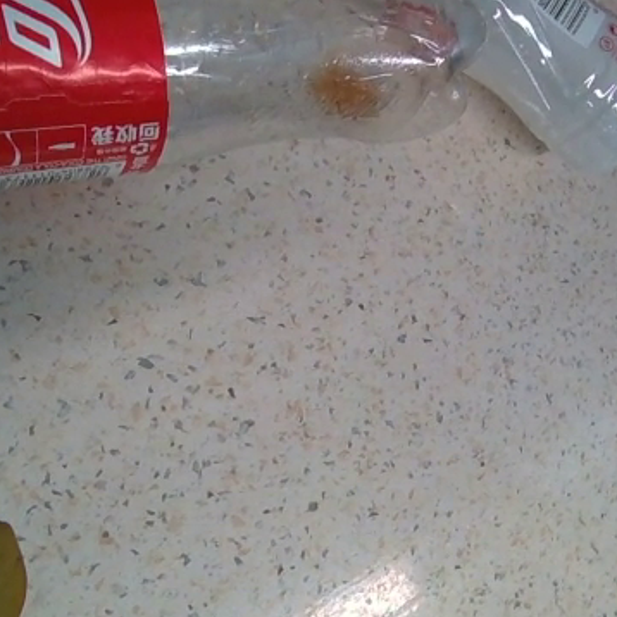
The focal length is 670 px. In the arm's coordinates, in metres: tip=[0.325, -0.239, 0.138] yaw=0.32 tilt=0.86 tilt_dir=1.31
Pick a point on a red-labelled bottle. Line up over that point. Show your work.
Red-labelled bottle: at (50, 50)
Spot straight below the gripper: (129, 507)
Offset right in the picture ≈ -0.040 m
Offset up in the picture ≈ 0.101 m
Picture right, in the arm's axes = (cos(yaw), sin(yaw)) = (cos(0.32), sin(0.32)) = (0.949, 0.315)
Picture up, in the arm's axes = (-sin(yaw), cos(yaw)) = (-0.315, 0.949)
Move = offset right · picture right + offset up · picture up = -0.040 · (0.949, 0.315) + 0.101 · (-0.315, 0.949) = (-0.070, 0.083) m
New position = tip + move = (0.325, -0.239) + (-0.070, 0.083) = (0.255, -0.156) m
Distance to move = √((-0.070)² + 0.083²) = 0.109 m
Lined up before the move (within 0.02 m)? 0.109 ≥ 0.02, so no
